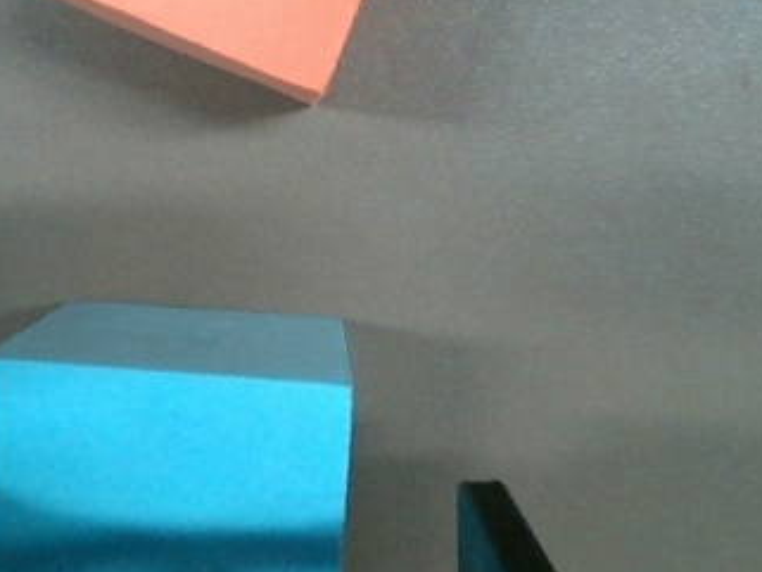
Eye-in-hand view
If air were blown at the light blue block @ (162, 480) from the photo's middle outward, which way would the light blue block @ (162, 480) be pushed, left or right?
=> Left
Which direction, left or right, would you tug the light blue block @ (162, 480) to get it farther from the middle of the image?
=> Left
